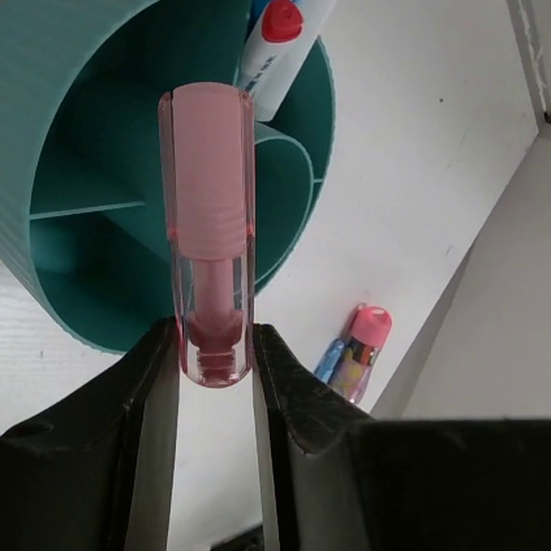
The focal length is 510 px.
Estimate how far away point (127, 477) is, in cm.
7.5
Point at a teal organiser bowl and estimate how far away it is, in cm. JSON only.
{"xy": [67, 69], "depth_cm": 13.8}
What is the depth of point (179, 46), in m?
0.190
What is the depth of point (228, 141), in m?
0.136
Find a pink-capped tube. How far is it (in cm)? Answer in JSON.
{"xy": [205, 119], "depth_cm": 13.4}
